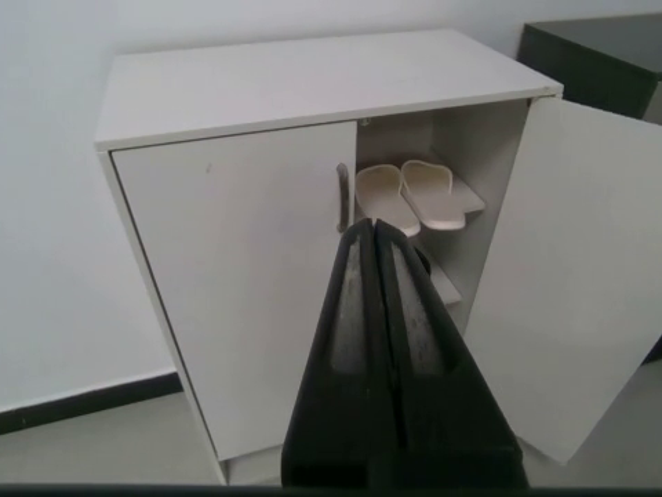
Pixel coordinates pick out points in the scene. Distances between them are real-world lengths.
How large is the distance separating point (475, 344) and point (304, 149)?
0.457 meters

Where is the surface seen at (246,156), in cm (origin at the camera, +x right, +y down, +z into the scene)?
(-7.4, -8.0, 39.5)

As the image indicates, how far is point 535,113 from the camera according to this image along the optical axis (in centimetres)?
47.3

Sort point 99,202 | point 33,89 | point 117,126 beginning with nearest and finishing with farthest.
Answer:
point 117,126
point 33,89
point 99,202

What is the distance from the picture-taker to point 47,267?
680 millimetres

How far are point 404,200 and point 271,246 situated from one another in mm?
223

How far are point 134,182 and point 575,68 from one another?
55.6 cm

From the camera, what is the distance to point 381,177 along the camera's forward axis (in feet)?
1.995

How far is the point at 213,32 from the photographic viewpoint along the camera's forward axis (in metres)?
0.554

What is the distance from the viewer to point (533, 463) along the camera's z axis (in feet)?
2.719

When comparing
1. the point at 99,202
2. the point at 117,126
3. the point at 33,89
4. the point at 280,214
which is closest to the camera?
the point at 117,126

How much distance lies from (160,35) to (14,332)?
1.764ft

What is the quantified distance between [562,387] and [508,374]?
0.078 m

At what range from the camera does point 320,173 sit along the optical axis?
0.429 m

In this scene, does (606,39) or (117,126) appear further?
(606,39)

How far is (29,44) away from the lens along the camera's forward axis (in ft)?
1.673

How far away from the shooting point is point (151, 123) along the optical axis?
0.371 m

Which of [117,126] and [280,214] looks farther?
[280,214]

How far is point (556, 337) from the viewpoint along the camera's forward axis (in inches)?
24.24

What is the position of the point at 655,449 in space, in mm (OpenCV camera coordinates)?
(642, 397, 869)

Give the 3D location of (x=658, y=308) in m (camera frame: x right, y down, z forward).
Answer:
(0.381, 0.070, 0.514)

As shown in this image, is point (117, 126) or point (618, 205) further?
point (618, 205)

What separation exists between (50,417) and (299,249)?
71.2 centimetres
